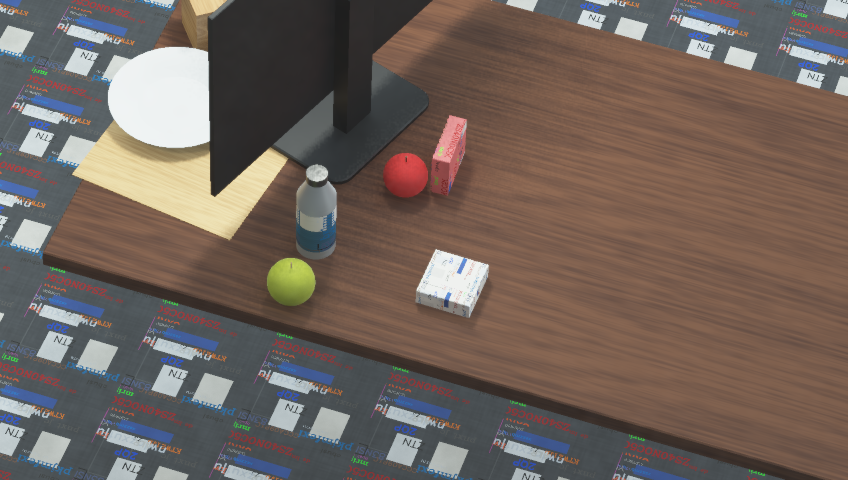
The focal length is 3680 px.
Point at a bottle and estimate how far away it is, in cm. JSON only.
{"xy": [316, 215], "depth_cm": 500.8}
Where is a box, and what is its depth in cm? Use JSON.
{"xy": [452, 283], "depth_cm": 502.6}
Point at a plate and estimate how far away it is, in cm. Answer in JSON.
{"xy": [163, 97], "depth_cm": 525.7}
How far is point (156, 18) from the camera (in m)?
6.480
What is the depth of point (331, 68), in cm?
513.1
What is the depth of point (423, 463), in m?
5.869
